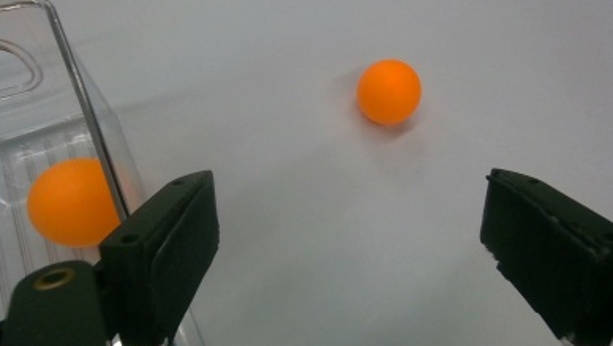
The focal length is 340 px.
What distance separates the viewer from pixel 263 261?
0.590ft

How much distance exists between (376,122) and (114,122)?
16.3 cm

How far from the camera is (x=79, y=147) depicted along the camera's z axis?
7.67 inches

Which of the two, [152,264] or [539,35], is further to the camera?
[539,35]

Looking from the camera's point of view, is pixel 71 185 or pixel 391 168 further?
pixel 391 168

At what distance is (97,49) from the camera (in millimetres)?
225

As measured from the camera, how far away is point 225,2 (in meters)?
0.260

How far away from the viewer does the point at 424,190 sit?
0.686 feet

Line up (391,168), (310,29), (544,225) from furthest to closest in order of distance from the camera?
(310,29)
(391,168)
(544,225)

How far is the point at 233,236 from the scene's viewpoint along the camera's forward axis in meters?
0.184

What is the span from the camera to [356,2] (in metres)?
0.278

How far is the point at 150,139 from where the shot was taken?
0.204 metres

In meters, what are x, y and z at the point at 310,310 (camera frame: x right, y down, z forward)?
(0.002, 0.069, 0.172)

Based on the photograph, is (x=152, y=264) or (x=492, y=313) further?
(x=492, y=313)

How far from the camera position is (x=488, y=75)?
0.850 ft

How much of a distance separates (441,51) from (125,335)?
0.274 metres

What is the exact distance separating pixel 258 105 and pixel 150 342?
0.566 feet

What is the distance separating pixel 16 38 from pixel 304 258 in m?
0.227

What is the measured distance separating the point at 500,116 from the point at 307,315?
0.632 feet

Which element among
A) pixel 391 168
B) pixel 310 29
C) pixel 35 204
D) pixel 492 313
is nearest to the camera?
pixel 35 204

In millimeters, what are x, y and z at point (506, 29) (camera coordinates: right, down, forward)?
(172, -124, 286)

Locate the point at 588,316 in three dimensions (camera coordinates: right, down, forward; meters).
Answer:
(0.051, 0.026, 0.061)

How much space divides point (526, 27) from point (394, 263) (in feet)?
0.821
